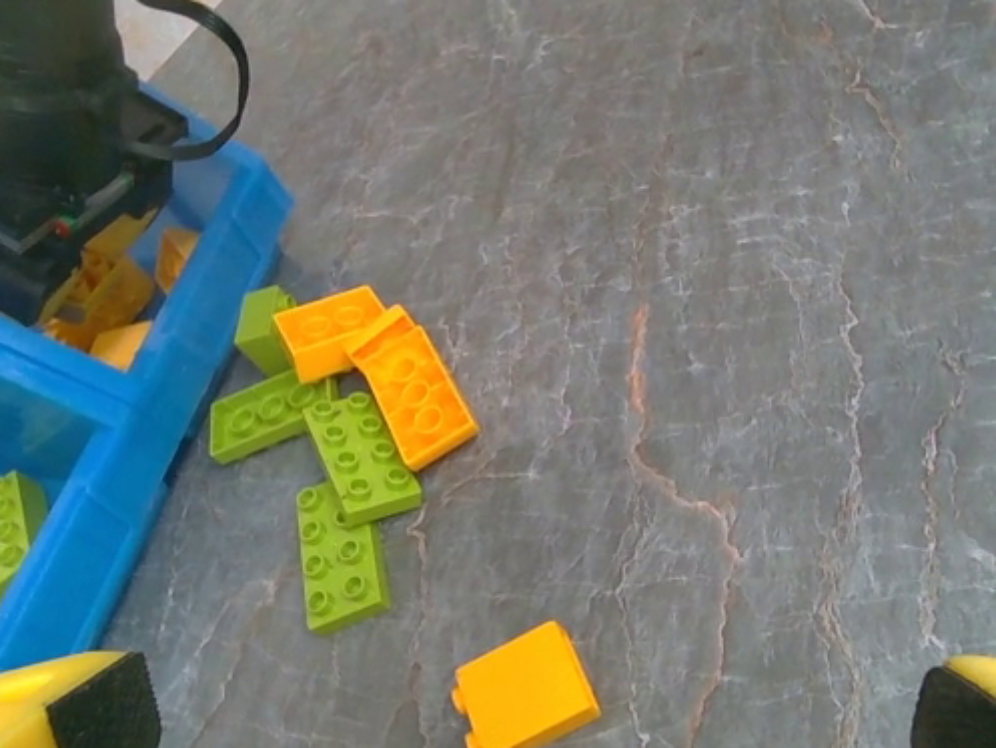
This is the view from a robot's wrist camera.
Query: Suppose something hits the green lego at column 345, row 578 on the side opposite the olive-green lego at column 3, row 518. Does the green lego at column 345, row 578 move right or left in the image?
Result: left
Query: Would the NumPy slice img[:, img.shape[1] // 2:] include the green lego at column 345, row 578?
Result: no
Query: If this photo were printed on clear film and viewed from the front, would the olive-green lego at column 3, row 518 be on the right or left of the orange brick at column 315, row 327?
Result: left
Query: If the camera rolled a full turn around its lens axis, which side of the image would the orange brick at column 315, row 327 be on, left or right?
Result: left
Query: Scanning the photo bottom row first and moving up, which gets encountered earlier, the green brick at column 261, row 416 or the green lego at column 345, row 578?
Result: the green lego
